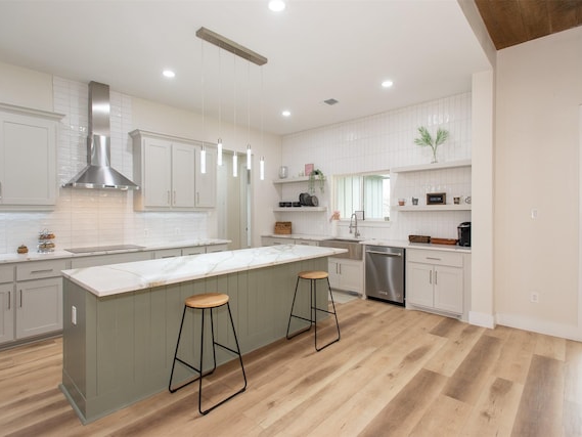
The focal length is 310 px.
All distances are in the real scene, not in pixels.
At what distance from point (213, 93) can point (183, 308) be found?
3095 mm

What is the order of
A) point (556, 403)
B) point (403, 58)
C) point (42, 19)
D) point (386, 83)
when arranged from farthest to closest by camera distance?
point (386, 83), point (403, 58), point (42, 19), point (556, 403)

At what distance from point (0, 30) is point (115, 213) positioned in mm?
2237

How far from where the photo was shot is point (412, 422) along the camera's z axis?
2108 mm

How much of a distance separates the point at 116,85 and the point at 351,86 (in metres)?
3.10

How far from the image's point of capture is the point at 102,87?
13.4ft

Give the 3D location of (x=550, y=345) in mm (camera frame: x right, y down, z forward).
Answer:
(2712, 1324, 3281)

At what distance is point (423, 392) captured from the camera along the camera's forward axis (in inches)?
96.3

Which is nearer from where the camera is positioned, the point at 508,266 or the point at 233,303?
the point at 233,303

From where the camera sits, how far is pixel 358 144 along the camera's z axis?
222 inches

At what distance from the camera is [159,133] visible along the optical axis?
445cm

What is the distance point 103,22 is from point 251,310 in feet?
9.64

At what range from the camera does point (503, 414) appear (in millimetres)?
2183

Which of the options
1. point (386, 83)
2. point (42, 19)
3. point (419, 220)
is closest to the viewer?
point (42, 19)

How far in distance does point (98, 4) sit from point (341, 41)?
6.93 ft

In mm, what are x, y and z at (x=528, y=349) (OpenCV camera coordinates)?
(2402, 1325, 3182)

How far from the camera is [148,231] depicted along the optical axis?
473cm

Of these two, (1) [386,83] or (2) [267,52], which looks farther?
(1) [386,83]

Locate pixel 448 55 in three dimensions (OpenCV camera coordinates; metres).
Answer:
(1.69, -1.74, 3.37)

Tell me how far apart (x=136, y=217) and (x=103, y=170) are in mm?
848

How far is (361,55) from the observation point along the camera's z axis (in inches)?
132

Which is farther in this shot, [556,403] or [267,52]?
[267,52]

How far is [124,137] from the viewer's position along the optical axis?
4.46m
